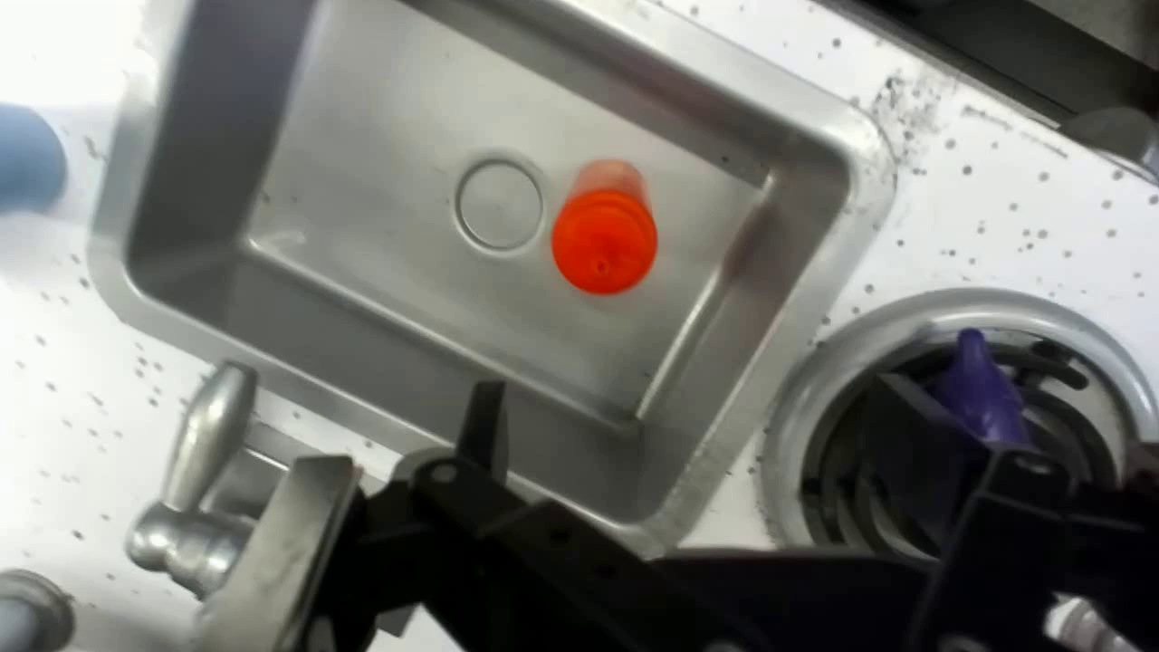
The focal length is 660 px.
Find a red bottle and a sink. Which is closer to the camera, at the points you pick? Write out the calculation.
Red bottle: at (604, 240), depth ≈ 20.6 cm
Sink: at (389, 225), depth ≈ 29.9 cm
Depths: 20.6 < 29.9
Closer to the camera: red bottle
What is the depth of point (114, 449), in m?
0.252
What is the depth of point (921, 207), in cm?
21.8
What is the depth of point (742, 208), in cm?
29.2
